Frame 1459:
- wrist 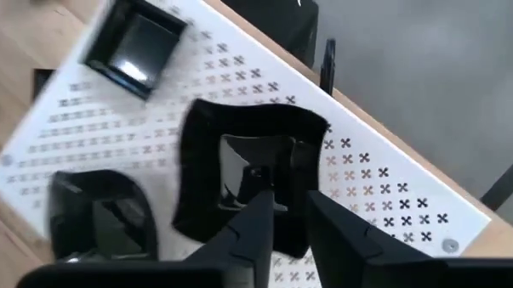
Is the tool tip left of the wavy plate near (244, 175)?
no
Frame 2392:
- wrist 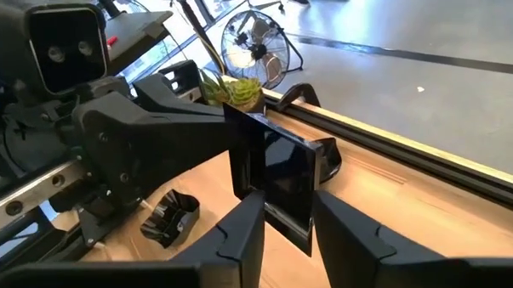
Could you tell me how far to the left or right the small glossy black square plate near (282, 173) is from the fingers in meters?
The left/right displacement of the small glossy black square plate near (282, 173) relative to the tool tip is 0.004 meters left.
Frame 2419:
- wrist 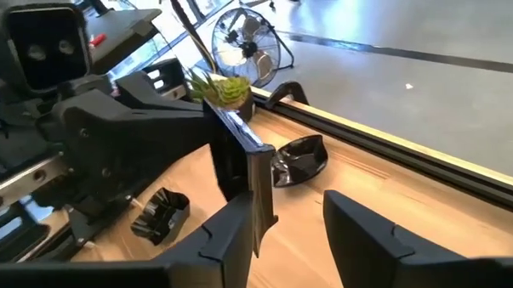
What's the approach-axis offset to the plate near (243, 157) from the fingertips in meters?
Along where the gripper points, the separation between its tips and the plate near (243, 157) is 0.013 meters.
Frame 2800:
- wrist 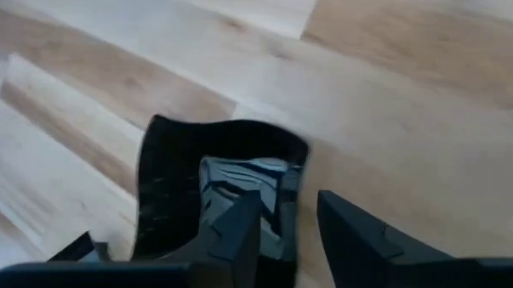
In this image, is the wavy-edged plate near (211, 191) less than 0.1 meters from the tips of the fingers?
yes
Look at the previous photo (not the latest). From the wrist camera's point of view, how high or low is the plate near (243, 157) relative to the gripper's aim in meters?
Measured in the wrist cam image, the plate near (243, 157)'s vertical distance from the end effector's aim line is 0.013 meters up.
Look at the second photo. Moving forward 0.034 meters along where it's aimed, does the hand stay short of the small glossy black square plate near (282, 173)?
no
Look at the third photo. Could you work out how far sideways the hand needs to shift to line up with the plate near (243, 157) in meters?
To be in line with the plate near (243, 157), the fingertips should slide 0.020 meters left.
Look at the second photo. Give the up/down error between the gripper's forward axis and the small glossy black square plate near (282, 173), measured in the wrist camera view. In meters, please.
The gripper-frame vertical offset from the gripper line to the small glossy black square plate near (282, 173) comes out to 0.004 meters up.
